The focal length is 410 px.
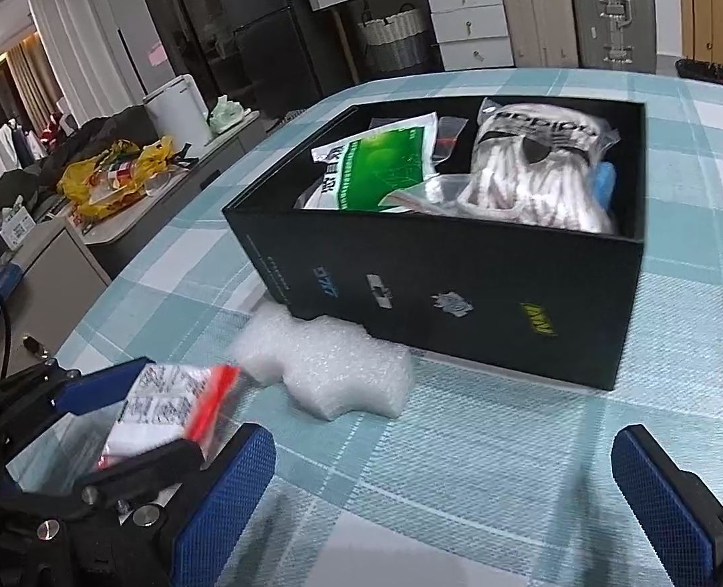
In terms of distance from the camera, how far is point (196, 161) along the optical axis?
3.090 feet

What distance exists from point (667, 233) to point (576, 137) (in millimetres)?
95

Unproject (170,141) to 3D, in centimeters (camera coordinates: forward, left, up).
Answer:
(91.6, 50.0, 38.0)

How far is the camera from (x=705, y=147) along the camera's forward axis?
224mm

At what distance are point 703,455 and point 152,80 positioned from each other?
12.066 feet

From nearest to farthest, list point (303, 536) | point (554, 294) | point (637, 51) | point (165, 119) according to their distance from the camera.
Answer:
point (554, 294) < point (303, 536) < point (165, 119) < point (637, 51)

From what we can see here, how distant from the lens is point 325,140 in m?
0.23

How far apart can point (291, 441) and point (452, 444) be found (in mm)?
71

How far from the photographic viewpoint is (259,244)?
0.625ft

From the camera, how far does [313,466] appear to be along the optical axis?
159mm

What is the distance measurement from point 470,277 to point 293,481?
0.11m

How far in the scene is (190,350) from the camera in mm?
245

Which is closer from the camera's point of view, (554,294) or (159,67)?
(554,294)

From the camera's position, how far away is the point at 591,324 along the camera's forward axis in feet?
0.39

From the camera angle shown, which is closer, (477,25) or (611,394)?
(611,394)

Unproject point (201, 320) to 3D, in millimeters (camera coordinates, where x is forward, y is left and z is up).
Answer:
(264, 110, -17)

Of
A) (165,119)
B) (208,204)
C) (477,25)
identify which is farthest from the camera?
(477,25)

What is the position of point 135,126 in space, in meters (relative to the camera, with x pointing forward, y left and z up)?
(1.558, 1.063, 0.751)

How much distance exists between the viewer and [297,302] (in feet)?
0.70

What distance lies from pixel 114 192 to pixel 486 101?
101.5cm

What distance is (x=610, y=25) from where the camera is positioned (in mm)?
1178

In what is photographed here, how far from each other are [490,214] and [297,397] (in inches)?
4.30
